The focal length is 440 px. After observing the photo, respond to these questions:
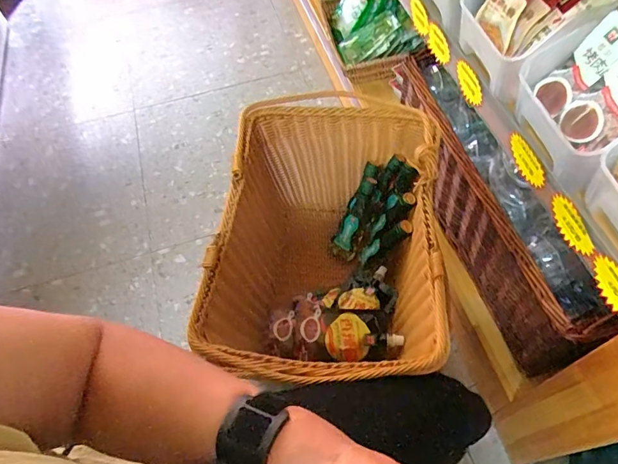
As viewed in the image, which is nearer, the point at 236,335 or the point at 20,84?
the point at 236,335

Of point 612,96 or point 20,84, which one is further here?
point 20,84

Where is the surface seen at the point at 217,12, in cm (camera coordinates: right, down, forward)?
(-32.8, -78.7, 161.3)

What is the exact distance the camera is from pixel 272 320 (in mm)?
759

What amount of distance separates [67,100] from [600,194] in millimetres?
1676

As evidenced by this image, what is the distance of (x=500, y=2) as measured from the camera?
642 millimetres

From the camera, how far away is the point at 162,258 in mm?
1233

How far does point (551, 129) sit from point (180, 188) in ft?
3.46

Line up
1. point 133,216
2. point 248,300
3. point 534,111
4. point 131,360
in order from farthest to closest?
point 133,216 > point 248,300 > point 534,111 > point 131,360

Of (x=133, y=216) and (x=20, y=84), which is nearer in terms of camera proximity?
(x=133, y=216)

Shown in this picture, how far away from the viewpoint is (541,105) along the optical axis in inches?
23.05

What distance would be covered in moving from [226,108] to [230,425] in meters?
1.34

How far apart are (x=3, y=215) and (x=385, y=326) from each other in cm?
127.1

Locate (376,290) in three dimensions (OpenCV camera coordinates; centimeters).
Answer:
(12.4, 10.8, 79.8)

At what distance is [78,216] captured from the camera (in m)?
1.33

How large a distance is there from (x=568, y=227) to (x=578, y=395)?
0.760 feet

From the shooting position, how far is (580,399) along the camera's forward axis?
57.9 cm

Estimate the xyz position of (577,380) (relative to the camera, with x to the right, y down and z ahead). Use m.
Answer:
(0.368, 0.203, 0.578)

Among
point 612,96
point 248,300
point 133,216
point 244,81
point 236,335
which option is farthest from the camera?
point 244,81

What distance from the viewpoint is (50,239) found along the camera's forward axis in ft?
4.33

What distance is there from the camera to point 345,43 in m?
1.19

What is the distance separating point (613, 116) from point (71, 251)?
1318mm

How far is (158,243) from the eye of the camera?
1.26m
